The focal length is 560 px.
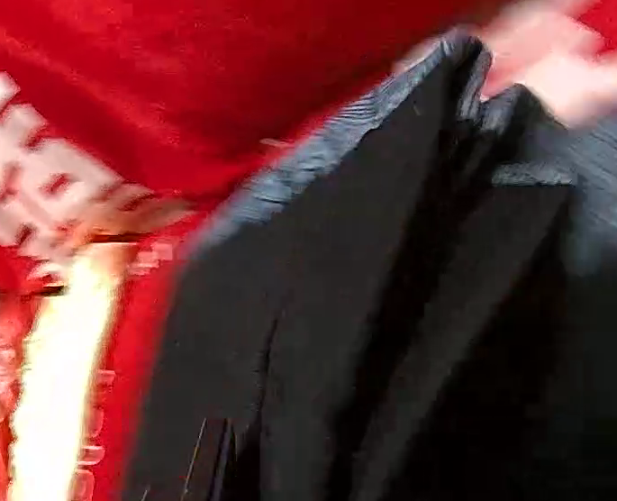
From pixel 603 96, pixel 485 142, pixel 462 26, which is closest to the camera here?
pixel 485 142

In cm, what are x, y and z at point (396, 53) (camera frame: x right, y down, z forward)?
(5.9, -13.2, 35.1)

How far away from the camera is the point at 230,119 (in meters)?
0.438

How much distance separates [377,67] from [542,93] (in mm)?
146

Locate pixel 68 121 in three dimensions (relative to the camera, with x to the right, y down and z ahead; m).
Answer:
(-0.242, -0.135, 0.516)

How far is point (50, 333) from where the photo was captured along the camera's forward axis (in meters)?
0.751

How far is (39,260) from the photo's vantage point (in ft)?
2.476

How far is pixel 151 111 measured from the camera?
0.456 metres

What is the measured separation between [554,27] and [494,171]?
15.1 cm

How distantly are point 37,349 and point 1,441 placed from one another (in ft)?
0.576

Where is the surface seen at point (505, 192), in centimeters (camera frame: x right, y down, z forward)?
(6.0, -1.8, 16.2)

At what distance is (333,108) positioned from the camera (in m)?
0.421

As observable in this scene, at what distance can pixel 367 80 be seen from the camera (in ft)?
1.264

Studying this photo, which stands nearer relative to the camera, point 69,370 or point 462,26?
point 462,26

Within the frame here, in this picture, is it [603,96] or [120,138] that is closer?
[603,96]

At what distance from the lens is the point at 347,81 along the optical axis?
38.7cm

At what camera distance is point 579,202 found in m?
0.159

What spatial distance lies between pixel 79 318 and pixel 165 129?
307 mm

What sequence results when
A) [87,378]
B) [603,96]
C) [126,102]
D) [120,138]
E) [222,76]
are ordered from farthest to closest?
[87,378], [120,138], [126,102], [222,76], [603,96]

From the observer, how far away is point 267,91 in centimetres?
39.8

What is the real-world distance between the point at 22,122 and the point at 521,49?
0.495 meters

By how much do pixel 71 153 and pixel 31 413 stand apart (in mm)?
421

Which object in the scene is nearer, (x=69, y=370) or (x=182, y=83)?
(x=182, y=83)
